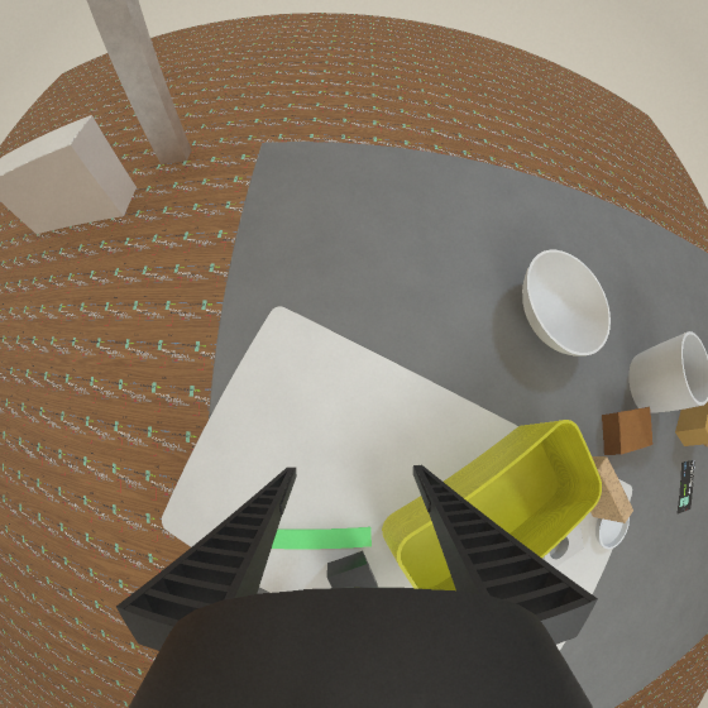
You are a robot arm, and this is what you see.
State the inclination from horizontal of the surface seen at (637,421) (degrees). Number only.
0
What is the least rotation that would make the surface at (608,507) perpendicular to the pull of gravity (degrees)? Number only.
89
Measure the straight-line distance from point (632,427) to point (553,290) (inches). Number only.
8.0
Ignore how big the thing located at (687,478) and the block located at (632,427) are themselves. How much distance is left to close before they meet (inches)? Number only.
5.9
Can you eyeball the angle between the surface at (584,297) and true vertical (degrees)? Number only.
32
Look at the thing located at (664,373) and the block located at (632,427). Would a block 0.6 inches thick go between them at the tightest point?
No.
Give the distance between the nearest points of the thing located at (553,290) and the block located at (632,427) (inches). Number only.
3.3
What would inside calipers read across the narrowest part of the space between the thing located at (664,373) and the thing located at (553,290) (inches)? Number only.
3.7
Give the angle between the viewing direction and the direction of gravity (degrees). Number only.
15
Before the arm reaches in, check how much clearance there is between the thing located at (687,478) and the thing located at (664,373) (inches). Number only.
4.9
